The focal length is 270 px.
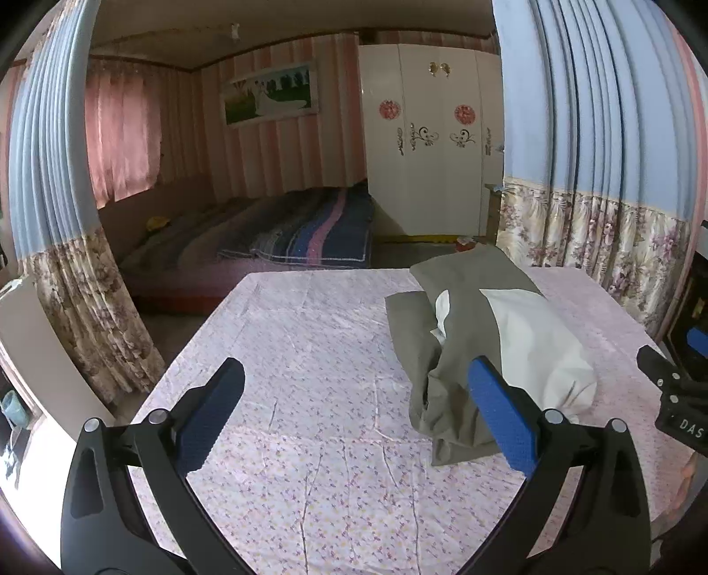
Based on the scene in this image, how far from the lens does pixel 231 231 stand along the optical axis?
6.074 ft

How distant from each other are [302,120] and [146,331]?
109.53 inches

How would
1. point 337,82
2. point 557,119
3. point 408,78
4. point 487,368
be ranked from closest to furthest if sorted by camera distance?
1. point 487,368
2. point 557,119
3. point 408,78
4. point 337,82

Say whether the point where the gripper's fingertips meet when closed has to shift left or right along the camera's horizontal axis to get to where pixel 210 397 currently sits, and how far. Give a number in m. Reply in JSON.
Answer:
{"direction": "left", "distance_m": 0.048}

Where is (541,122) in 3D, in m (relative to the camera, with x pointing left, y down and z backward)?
(-0.459, -0.395, -0.463)

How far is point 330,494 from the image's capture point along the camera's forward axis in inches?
9.01

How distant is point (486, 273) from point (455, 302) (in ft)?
0.408

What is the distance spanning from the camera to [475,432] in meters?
0.217

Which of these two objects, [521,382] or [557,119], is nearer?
[521,382]

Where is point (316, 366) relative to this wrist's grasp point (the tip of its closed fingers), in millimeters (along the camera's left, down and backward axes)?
(61, 96, -285)

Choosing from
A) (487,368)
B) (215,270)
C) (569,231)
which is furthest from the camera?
(215,270)

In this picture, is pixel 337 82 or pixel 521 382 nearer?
pixel 521 382

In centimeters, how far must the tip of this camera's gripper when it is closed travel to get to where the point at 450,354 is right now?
18.9

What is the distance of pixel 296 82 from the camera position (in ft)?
8.275

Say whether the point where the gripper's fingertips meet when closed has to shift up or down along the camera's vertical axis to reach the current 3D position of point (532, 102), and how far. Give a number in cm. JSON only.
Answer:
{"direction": "up", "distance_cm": 47.9}

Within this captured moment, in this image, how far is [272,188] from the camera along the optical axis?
10.538ft

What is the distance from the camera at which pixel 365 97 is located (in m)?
2.162

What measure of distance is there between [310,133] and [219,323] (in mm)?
2974

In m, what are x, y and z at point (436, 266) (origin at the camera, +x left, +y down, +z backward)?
(-0.136, -0.029, -0.438)

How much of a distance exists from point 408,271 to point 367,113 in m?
2.226

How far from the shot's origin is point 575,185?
1.809 feet

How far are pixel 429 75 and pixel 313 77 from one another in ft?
4.445

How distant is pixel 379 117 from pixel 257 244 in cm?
173.0

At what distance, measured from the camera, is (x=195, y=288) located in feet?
5.338

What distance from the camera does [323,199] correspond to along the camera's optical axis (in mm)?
2500

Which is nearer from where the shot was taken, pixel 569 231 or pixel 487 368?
pixel 487 368

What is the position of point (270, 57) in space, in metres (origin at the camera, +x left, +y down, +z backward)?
(1.020, -2.736, -2.345)
